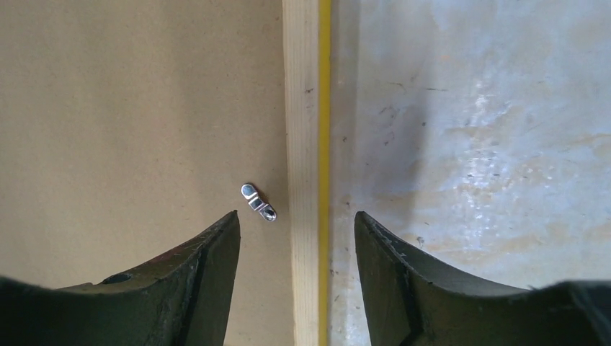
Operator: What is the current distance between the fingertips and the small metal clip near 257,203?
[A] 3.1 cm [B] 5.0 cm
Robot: A
